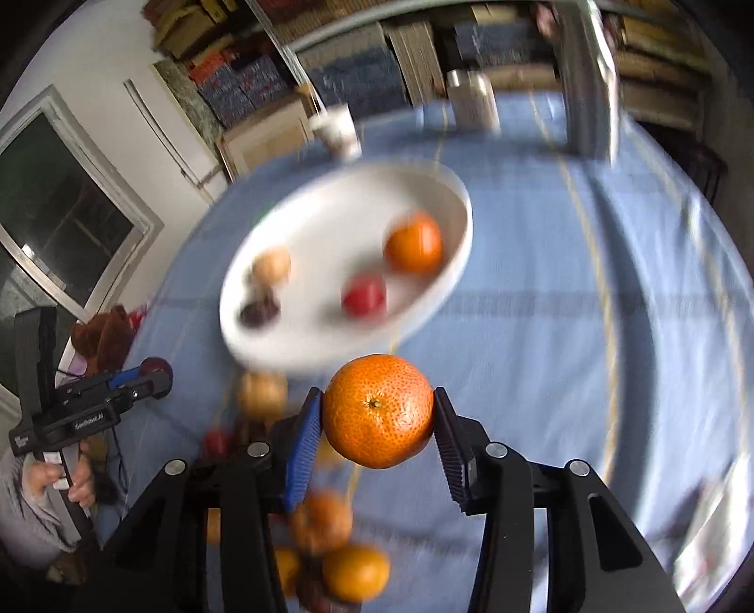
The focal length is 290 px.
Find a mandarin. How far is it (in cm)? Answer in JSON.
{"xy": [378, 399], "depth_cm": 10.2}
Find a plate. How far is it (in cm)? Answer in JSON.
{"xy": [333, 224], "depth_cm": 31.5}
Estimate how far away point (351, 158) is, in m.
0.434
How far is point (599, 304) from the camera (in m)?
0.165
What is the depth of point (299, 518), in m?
0.138
